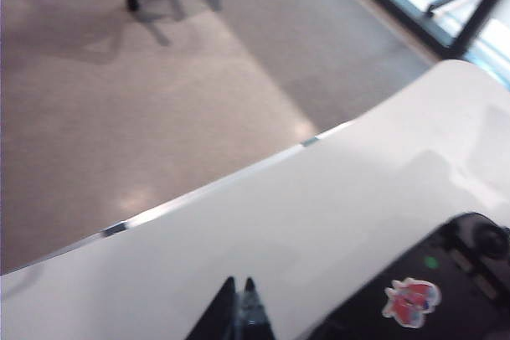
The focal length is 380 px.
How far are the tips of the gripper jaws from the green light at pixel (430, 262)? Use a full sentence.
The distance from the fingertips to the green light at pixel (430, 262) is 26.8 cm.
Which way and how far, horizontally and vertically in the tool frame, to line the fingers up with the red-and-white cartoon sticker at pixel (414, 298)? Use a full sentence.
The sideways and vertical offset from the gripper's axis to the red-and-white cartoon sticker at pixel (414, 298) is 11.6 cm right and 17.2 cm down.
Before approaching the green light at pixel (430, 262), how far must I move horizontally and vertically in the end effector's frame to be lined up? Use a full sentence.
To center the green light at pixel (430, 262) on the tool axis, the gripper moves 13.6 cm right and 16.2 cm down.
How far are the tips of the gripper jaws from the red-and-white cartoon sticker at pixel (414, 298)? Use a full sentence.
The distance from the fingertips to the red-and-white cartoon sticker at pixel (414, 298) is 24.8 cm.
